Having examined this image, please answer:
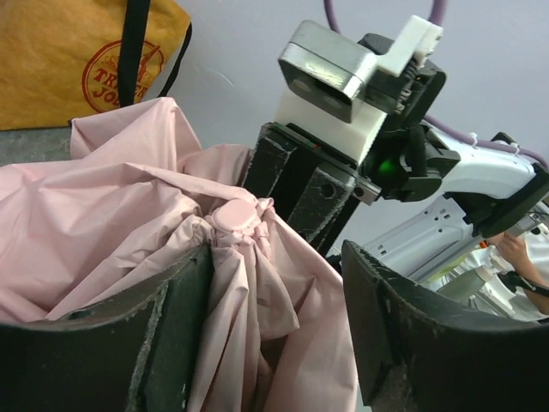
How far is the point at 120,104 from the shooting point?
61.3 centimetres

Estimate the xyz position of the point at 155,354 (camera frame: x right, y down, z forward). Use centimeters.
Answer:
(-3.2, 3.8, 8.6)

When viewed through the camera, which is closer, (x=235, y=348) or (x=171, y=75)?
(x=235, y=348)

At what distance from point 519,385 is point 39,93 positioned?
63.9 cm

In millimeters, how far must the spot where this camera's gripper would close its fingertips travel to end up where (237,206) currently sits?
26

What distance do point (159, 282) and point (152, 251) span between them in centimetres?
5.6

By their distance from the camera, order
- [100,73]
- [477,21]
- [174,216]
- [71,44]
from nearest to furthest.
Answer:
[174,216] → [71,44] → [100,73] → [477,21]

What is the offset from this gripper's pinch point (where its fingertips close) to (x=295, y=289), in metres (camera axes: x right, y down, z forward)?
(0.010, 0.020, 0.011)

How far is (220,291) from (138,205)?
6.8 centimetres

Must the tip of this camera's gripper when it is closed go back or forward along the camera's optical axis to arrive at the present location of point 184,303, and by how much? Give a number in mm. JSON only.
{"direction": "back", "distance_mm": 38}

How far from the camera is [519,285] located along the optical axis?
1.28 metres

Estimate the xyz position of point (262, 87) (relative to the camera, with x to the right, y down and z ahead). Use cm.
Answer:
(-3.6, -26.1, 73.1)

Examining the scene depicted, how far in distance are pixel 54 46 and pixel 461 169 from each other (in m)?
0.57

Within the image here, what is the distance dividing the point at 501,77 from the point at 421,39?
61.5cm

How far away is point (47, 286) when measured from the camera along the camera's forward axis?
0.17 metres

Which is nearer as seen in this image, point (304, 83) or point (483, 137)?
point (304, 83)

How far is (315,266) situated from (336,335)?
32mm

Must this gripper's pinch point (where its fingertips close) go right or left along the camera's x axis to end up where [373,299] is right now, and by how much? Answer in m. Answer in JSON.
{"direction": "right", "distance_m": 0.030}

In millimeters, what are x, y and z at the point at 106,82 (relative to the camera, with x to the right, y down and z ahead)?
(-295, -212, 569)

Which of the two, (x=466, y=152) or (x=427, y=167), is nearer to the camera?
(x=427, y=167)

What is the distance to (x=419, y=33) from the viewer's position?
15.3 centimetres

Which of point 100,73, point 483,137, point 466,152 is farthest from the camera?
point 483,137

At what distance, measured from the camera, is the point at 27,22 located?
0.47 m

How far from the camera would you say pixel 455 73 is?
63.8 cm

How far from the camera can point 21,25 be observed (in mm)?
467

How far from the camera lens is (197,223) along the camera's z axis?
0.475ft

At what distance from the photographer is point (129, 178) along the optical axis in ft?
0.59
